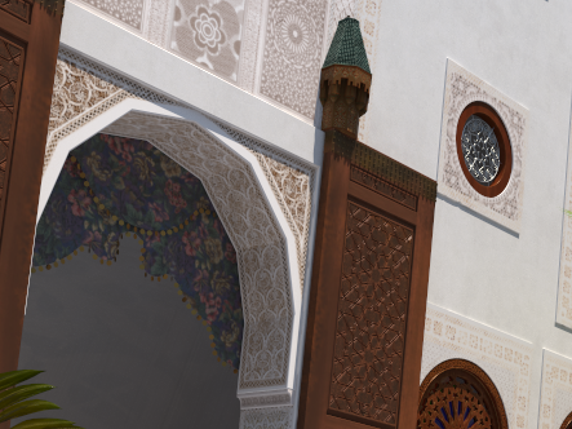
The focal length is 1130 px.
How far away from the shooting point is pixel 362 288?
160 inches

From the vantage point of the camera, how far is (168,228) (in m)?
3.94

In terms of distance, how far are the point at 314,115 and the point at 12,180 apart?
130 cm

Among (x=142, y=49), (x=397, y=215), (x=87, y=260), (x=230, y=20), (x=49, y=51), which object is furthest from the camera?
(x=87, y=260)

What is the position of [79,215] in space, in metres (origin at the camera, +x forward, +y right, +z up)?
(3.74, -0.66, -0.01)

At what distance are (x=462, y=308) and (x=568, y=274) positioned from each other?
31.3 inches

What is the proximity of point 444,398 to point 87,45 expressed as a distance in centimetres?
193

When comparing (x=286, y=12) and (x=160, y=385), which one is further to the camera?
(x=160, y=385)

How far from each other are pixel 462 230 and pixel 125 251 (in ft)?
7.61

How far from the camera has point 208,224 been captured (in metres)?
4.09

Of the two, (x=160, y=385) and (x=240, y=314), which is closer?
(x=240, y=314)

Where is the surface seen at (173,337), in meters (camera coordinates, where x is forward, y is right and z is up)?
(6.44, -0.64, -0.69)

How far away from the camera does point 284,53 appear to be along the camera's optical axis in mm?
4095

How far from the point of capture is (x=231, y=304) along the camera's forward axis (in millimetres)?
4100

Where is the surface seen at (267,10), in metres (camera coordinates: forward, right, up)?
(4.07, -0.06, 0.66)

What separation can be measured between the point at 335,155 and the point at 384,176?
0.83ft

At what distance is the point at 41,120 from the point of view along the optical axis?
3.29 m

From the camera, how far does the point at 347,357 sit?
3.97m

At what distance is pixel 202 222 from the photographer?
408 centimetres

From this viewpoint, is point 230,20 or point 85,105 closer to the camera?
point 85,105

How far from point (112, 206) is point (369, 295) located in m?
0.96

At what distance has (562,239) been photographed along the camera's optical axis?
5.13 metres

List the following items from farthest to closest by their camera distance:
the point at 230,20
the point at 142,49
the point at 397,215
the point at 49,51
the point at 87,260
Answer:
the point at 87,260
the point at 397,215
the point at 230,20
the point at 142,49
the point at 49,51
